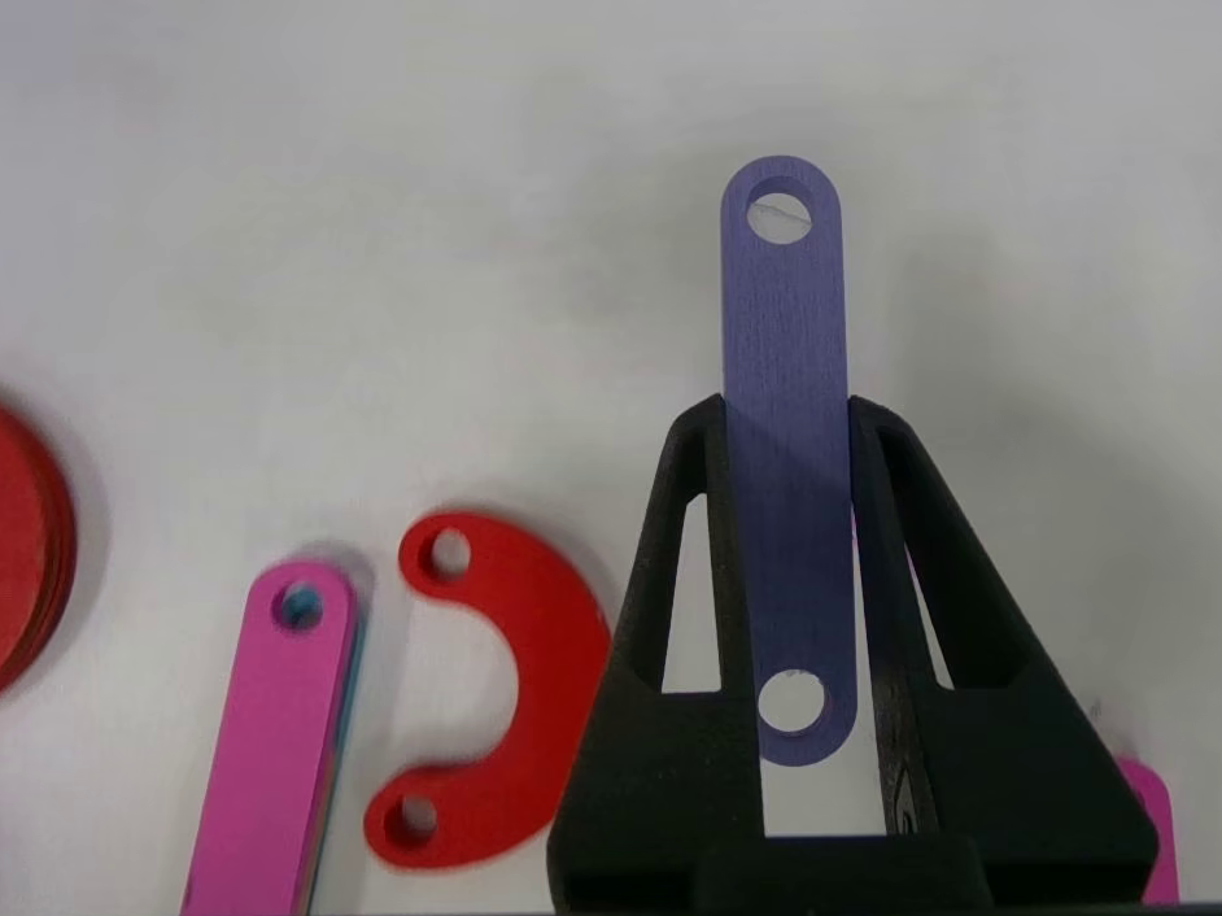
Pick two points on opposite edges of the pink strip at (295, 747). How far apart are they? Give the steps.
Real size ≈ 2.2 cm
Edges: (219, 731), (338, 756)
Size in the image = √((338 − 219)² + (756 − 731)²) = 122 px
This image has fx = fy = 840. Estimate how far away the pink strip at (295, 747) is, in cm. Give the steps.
Depth = focal length × real size ÷ size in the image = 840 × 2.2 ÷ 122 = 15.1 cm
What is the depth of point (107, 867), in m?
0.162
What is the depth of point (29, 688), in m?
0.165
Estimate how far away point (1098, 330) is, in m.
0.181
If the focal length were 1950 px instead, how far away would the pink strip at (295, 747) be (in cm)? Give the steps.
Depth = focal length × real size ÷ size in the image = 1950 × 2.2 ÷ 122 = 35.2 cm
